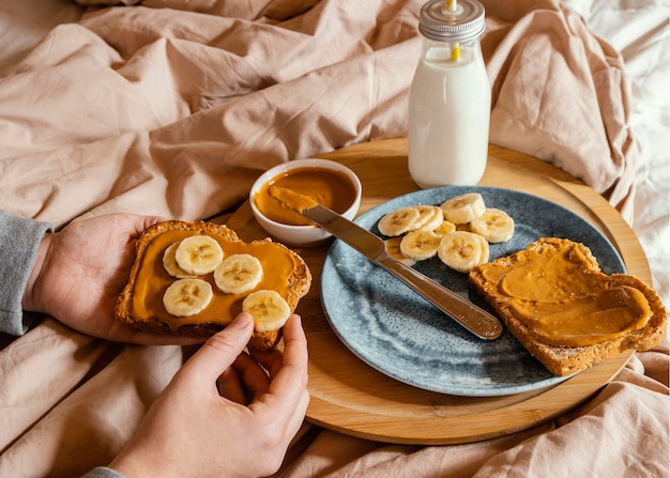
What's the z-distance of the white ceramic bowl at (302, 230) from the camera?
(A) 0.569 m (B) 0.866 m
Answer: B
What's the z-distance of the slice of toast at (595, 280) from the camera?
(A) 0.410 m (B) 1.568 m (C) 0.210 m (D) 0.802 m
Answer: D
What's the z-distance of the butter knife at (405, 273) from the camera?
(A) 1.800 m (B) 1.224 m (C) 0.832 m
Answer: C
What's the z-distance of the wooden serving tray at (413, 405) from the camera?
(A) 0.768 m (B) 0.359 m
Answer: A
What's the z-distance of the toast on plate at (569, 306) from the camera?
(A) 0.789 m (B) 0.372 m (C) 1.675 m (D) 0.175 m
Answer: A
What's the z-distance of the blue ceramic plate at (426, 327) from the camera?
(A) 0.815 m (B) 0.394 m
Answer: A
